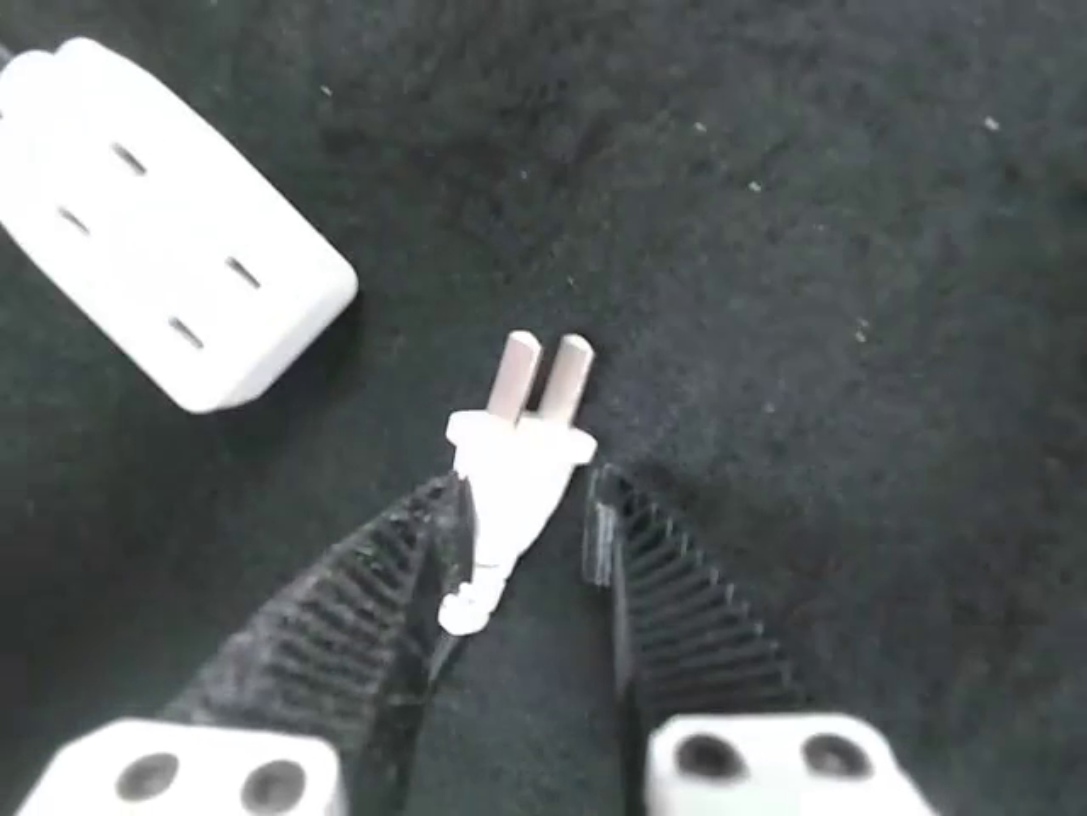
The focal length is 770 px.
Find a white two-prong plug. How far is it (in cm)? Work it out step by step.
Location: (518, 458)
Edges: (455, 447), (554, 510)
Size in pixels = sqrt((554 - 455)^2 + (510 - 447)^2) = 117 px
Physical size: about 2.0 cm
Distance from the camera = focal length * physical size / size in pixels = 770 * 2.0 / 117 = 13.2 cm
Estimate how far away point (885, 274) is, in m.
0.12
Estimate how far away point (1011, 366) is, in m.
0.13
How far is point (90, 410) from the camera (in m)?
0.13
